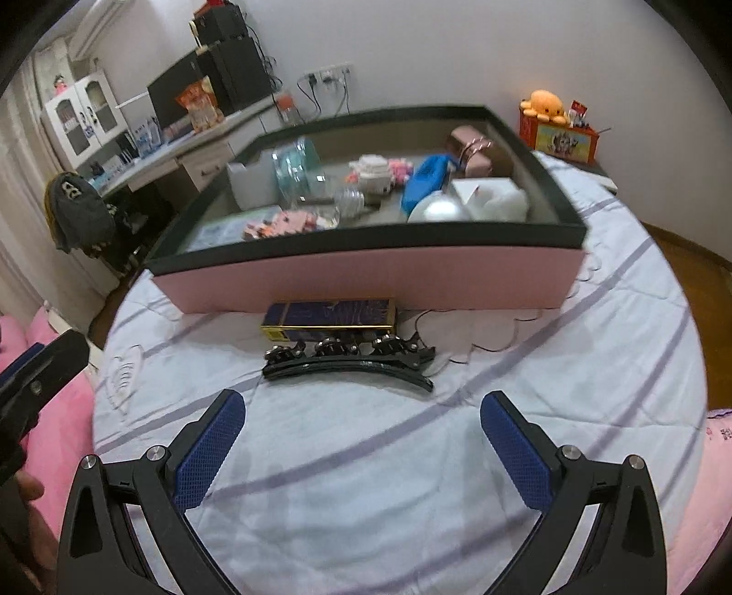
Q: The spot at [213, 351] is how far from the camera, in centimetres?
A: approximately 17.0 cm
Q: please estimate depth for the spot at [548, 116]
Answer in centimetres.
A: approximately 68.4 cm
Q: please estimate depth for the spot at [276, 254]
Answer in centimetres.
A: approximately 13.8 cm
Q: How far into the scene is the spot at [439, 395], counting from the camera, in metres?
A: approximately 0.127 m
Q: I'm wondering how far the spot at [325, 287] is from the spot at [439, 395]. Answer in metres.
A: approximately 0.082 m
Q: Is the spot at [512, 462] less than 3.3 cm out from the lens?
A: no
